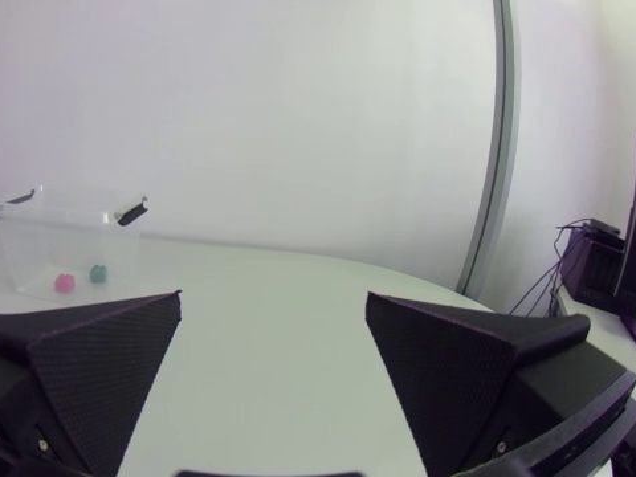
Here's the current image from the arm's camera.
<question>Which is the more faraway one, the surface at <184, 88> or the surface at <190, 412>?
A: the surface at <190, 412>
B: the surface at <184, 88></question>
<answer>B</answer>
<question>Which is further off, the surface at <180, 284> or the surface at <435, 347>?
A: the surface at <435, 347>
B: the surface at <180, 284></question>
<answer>B</answer>
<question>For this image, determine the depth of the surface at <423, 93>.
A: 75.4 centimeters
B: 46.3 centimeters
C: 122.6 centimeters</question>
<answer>A</answer>
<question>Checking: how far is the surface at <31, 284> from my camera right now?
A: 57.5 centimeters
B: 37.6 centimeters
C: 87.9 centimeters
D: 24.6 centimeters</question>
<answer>B</answer>
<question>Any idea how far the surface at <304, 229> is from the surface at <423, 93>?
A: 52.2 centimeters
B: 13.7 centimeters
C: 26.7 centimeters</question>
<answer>A</answer>
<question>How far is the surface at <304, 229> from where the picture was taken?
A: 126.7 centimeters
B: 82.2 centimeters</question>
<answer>B</answer>
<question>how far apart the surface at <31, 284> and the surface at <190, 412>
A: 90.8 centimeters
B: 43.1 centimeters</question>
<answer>B</answer>
